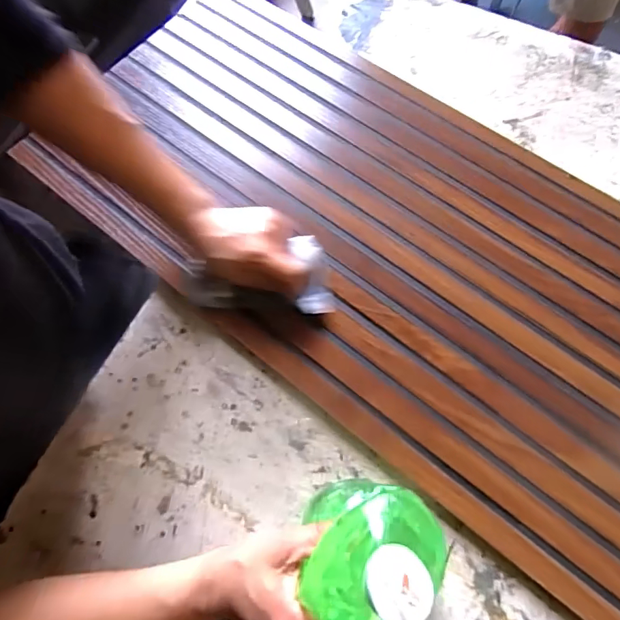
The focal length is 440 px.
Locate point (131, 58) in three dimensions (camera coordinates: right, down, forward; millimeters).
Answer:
(-229, -327, 550)

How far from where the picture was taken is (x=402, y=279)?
45.3 centimetres

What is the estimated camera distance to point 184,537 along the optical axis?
0.417m

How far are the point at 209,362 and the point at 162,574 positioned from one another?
17.6 centimetres

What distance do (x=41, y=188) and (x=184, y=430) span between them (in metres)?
0.331

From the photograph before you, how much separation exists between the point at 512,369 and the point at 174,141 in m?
0.445

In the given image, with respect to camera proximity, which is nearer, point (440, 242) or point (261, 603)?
point (261, 603)

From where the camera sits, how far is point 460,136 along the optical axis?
49.2cm

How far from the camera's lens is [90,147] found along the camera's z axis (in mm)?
381

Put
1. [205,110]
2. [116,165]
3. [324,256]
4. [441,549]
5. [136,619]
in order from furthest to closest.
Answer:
[205,110] → [324,256] → [116,165] → [136,619] → [441,549]

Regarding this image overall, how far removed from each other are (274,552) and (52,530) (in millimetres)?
225

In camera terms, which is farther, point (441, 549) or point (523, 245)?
point (523, 245)

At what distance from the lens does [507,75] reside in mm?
530

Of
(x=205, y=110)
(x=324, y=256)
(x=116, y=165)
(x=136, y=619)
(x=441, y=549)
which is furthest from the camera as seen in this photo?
(x=205, y=110)

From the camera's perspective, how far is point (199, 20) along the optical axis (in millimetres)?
558

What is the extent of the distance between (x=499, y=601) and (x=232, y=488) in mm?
241

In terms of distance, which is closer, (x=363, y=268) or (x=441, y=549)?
(x=441, y=549)

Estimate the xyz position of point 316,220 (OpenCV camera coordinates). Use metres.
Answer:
(0.009, -0.101, 0.475)

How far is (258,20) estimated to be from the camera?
54.7 centimetres

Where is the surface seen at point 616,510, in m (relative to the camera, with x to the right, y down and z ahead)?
(0.260, 0.166, 0.380)

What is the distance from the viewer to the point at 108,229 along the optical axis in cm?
48.6

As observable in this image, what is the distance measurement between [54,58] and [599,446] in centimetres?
55.8

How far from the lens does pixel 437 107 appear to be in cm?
50.5
